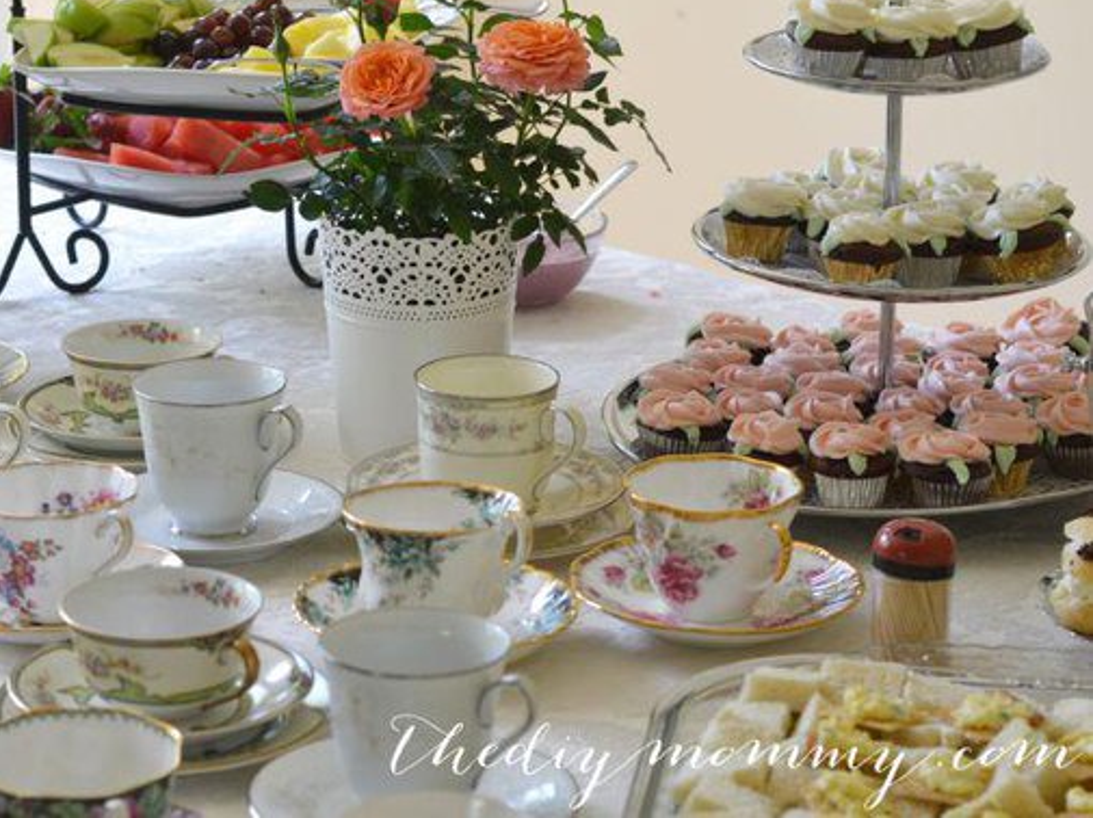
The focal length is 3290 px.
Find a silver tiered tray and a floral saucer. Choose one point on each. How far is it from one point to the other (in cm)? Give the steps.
Silver tiered tray: at (871, 291), depth: about 178.2 cm
Floral saucer: at (195, 728), depth: about 151.0 cm
Difference across the image: about 40.9 cm
Depth difference = 178.2 - 151.0 = 27.2 cm
Total distance = sqrt(difference across the image^2 + depth difference^2) = sqrt(40.9^2 + 27.2^2) = 49.1 cm
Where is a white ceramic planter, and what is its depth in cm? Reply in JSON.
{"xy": [407, 321], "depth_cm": 186.5}
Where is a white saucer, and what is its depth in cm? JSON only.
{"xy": [769, 619], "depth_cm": 163.8}
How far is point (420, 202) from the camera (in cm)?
185.7
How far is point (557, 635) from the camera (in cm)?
160.7
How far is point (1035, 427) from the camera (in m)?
1.785
